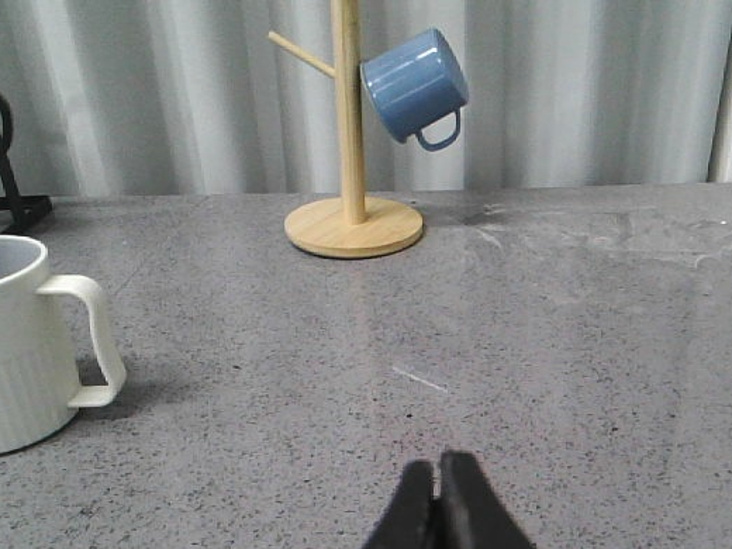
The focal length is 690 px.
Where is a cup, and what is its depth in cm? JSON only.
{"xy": [35, 390], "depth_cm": 36.6}
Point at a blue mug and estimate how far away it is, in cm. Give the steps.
Location: (414, 83)
Edge pixels: (381, 117), (462, 75)
Apparent span = √((462 − 381)² + (117 − 75)²) = 91 px
True span ≈ 7.7 cm
Depth = focal length × true span ÷ apparent span = 690 × 7.7 ÷ 91 = 58.4 cm
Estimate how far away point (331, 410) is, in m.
0.400
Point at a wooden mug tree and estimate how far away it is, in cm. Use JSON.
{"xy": [355, 224], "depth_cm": 63.2}
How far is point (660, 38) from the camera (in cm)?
71.5
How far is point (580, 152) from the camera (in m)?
0.764
